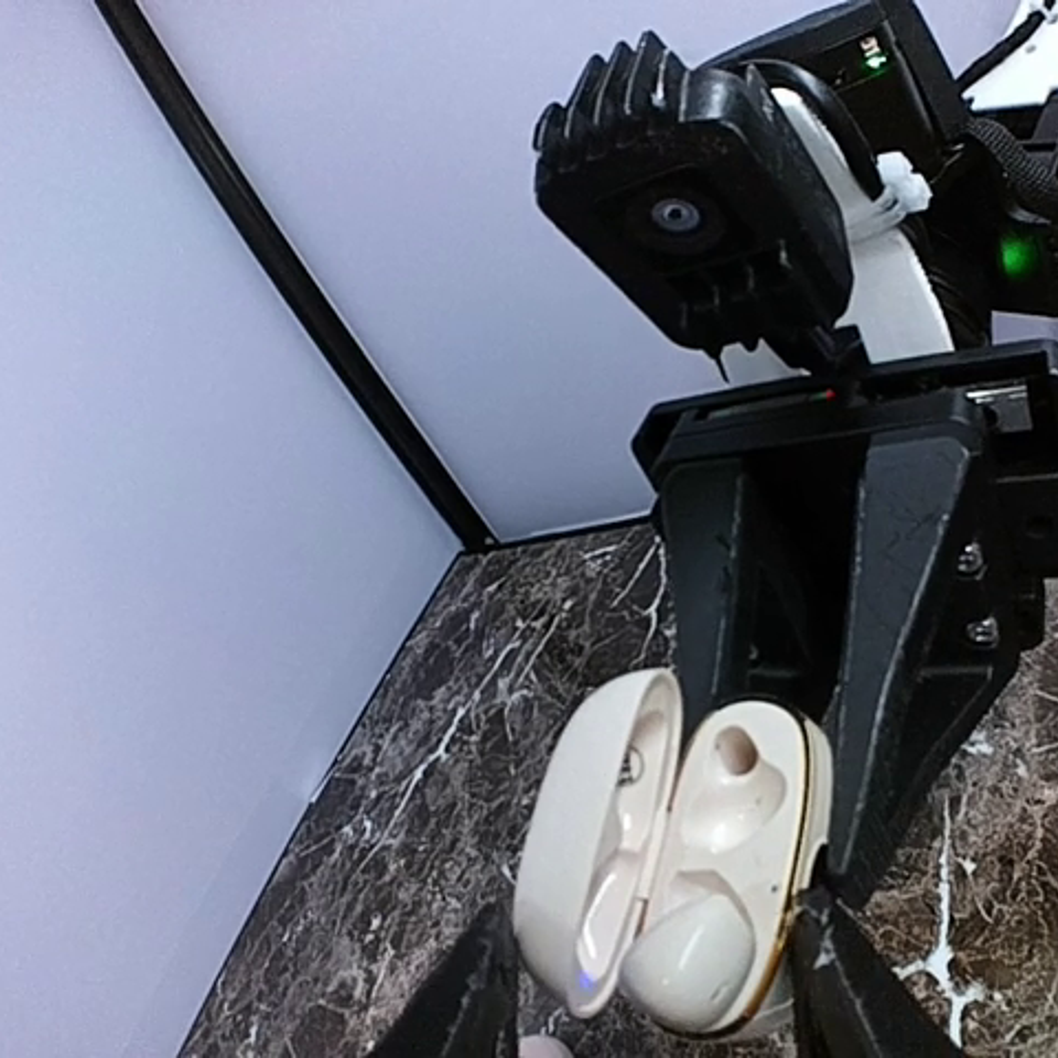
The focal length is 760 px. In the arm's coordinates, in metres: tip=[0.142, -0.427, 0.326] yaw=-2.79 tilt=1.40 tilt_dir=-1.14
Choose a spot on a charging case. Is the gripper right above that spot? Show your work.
Charging case: at (666, 865)
Going straight down, the gripper lands at: (659, 932)
Offset right in the image ≈ 0.002 m
Offset up in the image ≈ 0.010 m
Image right, in the arm's axes = (cos(yaw), sin(yaw)) = (cos(-2.79), sin(-2.79)) = (-0.939, -0.344)
Image up, in the arm's axes = (-sin(yaw), cos(yaw)) = (0.344, -0.939)
Move = offset right × image right + offset up × image up = 0.002 × (-0.939, -0.344) + 0.010 × (0.344, -0.939) = (0.002, -0.010) m
Goal = tip + move = (0.142, -0.427) + (0.002, -0.010) = (0.144, -0.437) m
Length of the move = √(0.002² + (-0.010)²) = 0.010 m
Lined up (within 0.02 m)? 0.010 < 0.02, so yes
